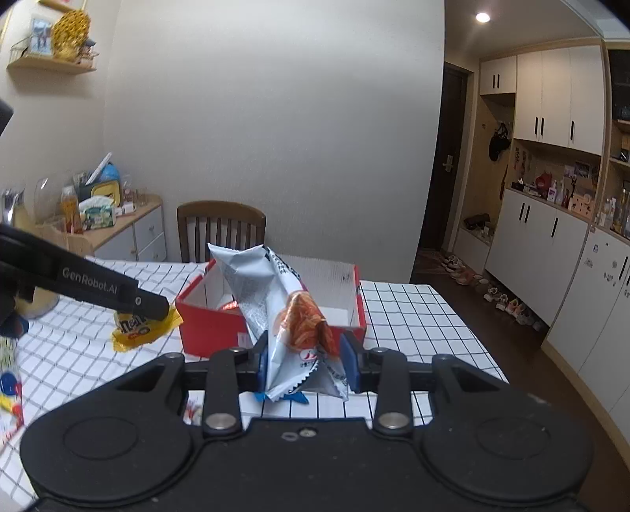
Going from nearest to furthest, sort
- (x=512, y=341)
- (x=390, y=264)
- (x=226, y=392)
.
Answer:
(x=226, y=392), (x=390, y=264), (x=512, y=341)

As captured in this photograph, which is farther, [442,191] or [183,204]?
[442,191]

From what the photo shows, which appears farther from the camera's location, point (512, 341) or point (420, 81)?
point (512, 341)

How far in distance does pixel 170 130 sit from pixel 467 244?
2.730 m

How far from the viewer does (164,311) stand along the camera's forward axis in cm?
17.5

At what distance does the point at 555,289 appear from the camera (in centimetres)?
148.8

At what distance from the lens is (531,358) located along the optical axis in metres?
1.484

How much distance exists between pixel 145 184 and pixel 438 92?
142.9 cm

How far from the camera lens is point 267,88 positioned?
1059 millimetres

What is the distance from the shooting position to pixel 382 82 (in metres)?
1.065

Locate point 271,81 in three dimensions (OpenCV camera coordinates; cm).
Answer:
(-16.1, -78.5, 104.5)

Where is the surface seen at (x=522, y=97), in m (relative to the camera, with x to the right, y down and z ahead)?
(1.747, -1.398, 1.610)

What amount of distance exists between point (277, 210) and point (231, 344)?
0.958 meters

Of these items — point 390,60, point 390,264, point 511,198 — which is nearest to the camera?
point 390,60

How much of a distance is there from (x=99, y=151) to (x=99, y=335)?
1.116 meters

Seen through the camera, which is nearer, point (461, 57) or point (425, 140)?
point (425, 140)

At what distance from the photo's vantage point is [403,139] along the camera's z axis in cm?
117.7

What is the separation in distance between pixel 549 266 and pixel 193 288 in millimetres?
2184

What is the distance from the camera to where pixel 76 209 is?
0.701 metres

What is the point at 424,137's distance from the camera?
1.174 meters

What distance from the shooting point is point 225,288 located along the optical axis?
1.974 feet

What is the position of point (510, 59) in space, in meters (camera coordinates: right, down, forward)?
(1.762, -1.827, 1.604)

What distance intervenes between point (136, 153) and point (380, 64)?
117.9cm
